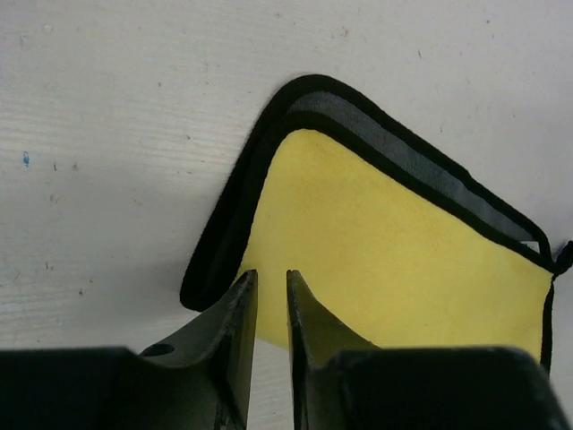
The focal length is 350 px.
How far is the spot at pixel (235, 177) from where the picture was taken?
around 7.4 in
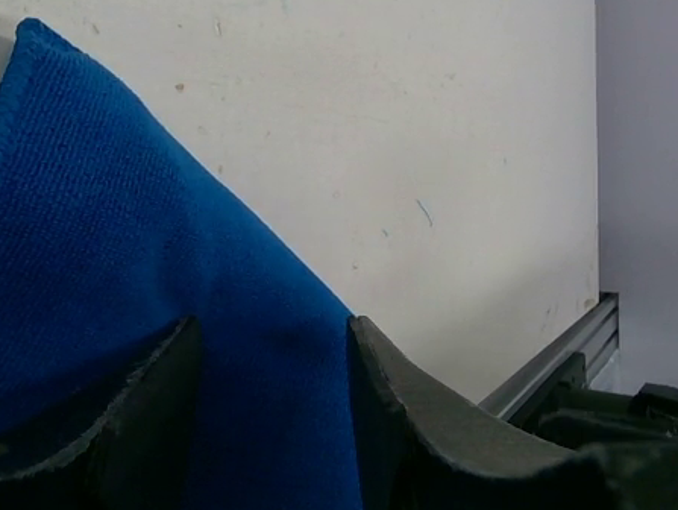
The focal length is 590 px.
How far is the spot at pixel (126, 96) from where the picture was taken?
around 5.1 in
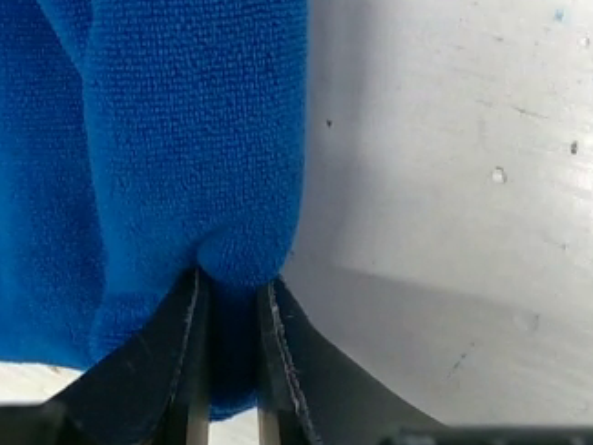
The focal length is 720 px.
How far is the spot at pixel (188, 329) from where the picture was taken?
around 4.3 in
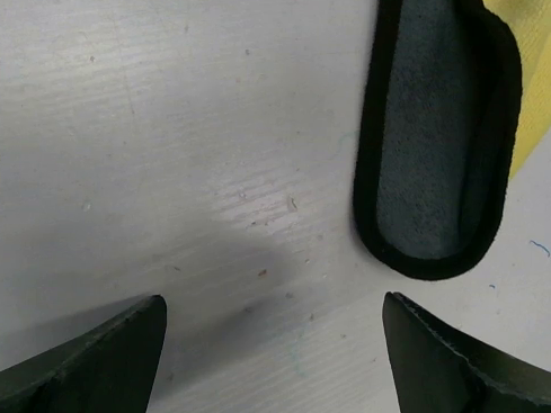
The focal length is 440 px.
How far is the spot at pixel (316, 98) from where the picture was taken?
around 6.7 in
